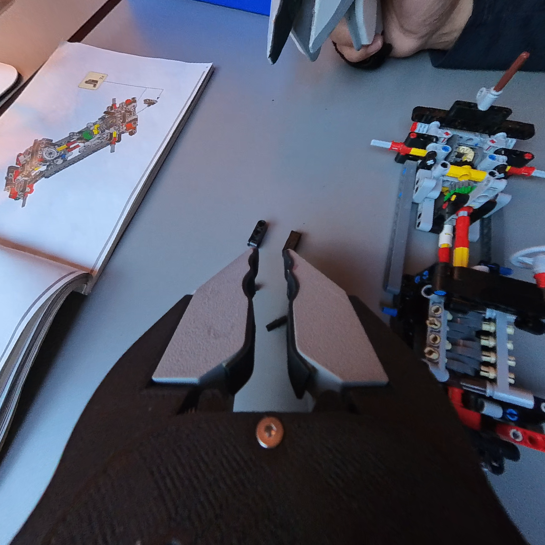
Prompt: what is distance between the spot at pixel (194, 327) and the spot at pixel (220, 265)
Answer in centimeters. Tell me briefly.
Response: About 10.2 cm, straight-line.

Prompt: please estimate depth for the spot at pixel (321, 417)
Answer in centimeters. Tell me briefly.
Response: 5.2 cm from the camera.

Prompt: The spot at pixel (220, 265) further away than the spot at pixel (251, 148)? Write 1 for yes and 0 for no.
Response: 0

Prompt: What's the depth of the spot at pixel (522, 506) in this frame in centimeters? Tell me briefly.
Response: Depth: 12.2 cm.

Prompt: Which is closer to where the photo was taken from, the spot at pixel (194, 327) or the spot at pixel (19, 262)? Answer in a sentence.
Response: I'd say the spot at pixel (194, 327).

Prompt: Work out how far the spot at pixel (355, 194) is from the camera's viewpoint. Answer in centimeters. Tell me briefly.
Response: Approximately 19.4 cm.

